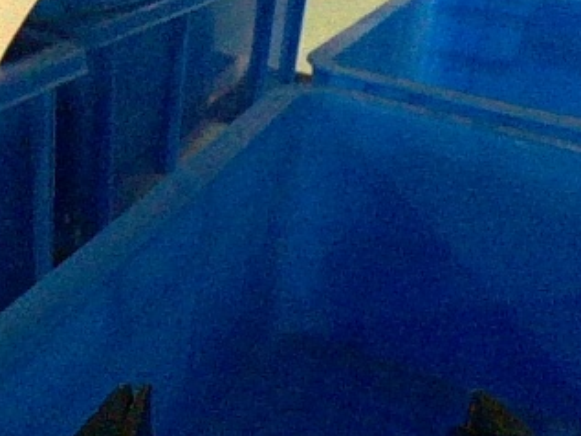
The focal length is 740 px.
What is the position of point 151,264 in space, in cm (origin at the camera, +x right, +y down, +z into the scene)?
(-4.9, 1.6, 25.4)

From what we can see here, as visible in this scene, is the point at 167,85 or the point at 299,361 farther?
the point at 167,85

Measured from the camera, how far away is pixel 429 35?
77.5 cm

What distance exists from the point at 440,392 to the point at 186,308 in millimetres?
190

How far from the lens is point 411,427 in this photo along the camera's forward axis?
0.403 meters

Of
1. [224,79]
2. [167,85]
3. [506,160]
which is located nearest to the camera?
[506,160]

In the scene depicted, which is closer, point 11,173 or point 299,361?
point 11,173

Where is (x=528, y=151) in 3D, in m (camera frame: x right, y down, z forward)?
(0.118, -0.033, 0.375)

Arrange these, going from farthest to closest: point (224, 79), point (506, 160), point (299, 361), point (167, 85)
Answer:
point (224, 79) > point (167, 85) > point (299, 361) > point (506, 160)

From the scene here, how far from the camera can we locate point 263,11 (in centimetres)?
71.8

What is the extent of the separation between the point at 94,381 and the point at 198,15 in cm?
40.3

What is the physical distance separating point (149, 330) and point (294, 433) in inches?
5.97

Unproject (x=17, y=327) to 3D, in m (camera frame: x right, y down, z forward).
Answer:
(-0.073, 0.029, 0.191)

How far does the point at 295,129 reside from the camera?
15.27 inches

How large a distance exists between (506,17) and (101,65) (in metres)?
0.455

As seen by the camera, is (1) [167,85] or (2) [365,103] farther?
(1) [167,85]

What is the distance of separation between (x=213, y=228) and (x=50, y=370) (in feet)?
0.380

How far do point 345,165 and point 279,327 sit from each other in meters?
0.110

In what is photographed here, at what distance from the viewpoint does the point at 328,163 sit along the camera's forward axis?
408mm

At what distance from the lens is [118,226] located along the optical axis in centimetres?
24.5

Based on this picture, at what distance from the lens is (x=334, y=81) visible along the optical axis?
424mm

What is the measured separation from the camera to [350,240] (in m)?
0.424

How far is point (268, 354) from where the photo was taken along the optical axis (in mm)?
435
